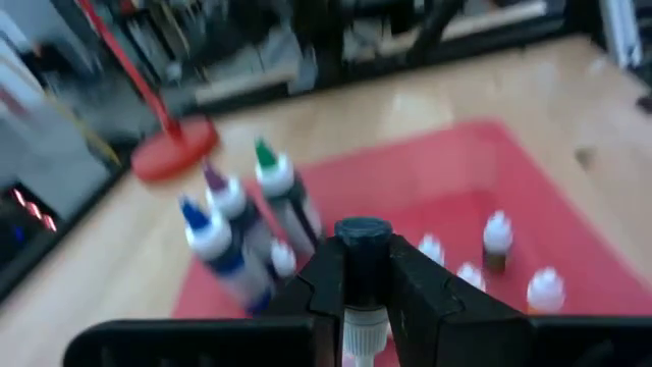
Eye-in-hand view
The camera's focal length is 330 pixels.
the spot at [169, 185] or the dark cap at [362, 233] nearer to camera -> the dark cap at [362, 233]
how far away is the spot at [239, 298] from the camera in this shot
Answer in cm. -> 24.4 cm
What's the distance from my viewpoint to the spot at [434, 182]? Answer in cm. -> 32.5 cm
